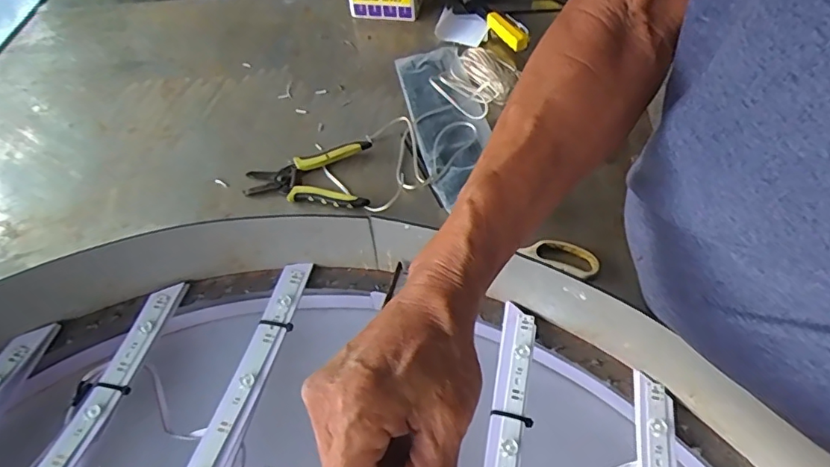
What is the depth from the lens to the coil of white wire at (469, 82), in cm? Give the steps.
Edge pixels: (454, 58), (504, 104)
Actual size parallel to the image plane ≈ 9.6 cm
Size in pixels = √((504 - 454)² + (104 - 58)²) = 68 px
Focal length ≈ 520 px
Distance = focal length × actual size / size in pixels = 520 × 9.6 / 68 = 73.4 cm
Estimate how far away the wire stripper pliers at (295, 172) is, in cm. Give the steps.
Edge pixels: (245, 195), (369, 200)
Actual size parallel to the image plane ≈ 15.9 cm
Size in pixels = √((369 - 245)² + (200 - 195)²) = 124 px
Distance = focal length × actual size / size in pixels = 520 × 15.9 / 124 = 66.7 cm
